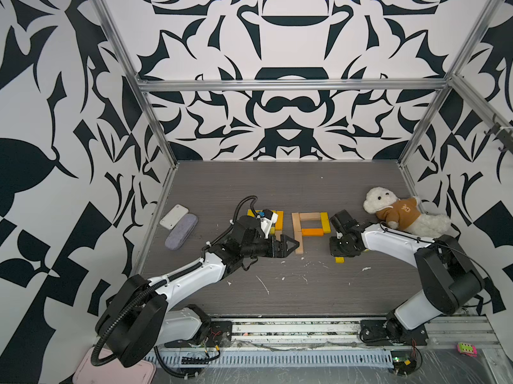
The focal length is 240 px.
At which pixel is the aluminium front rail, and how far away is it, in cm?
(480, 331), 78.1 cm
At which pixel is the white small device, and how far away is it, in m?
(171, 220), 0.986 m
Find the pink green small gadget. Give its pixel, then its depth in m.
(467, 348), 0.708 m
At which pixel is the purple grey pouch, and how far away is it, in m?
(177, 236), 0.934 m
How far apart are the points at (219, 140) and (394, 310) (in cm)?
97.4
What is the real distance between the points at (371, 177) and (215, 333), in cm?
93.7
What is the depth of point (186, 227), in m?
0.958
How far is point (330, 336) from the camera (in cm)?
75.5
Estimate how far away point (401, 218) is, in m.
0.938
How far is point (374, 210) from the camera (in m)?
0.998
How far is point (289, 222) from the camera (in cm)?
100.5
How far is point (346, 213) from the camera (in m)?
0.770
